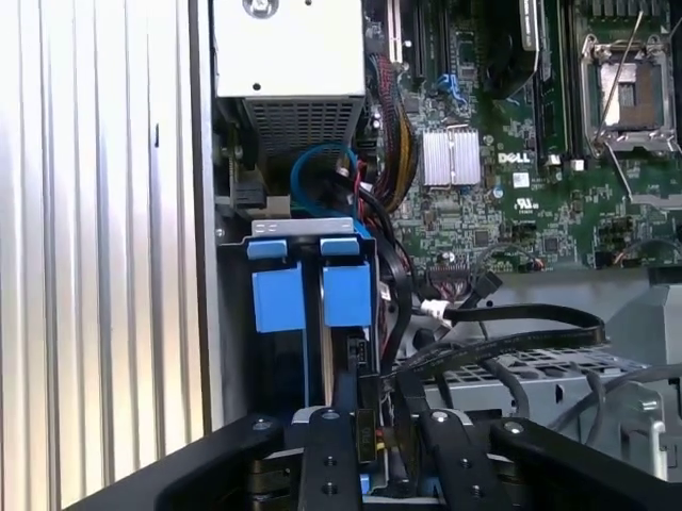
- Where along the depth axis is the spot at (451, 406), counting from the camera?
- Looking through the camera, the spot at (451, 406) is about 237 millimeters away.
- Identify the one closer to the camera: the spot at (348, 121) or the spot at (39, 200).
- Measured from the camera, the closer of the spot at (348, 121) and the spot at (39, 200) is the spot at (348, 121).
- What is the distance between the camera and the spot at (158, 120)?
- The spot at (158, 120) has a depth from the camera of 330 millimeters.
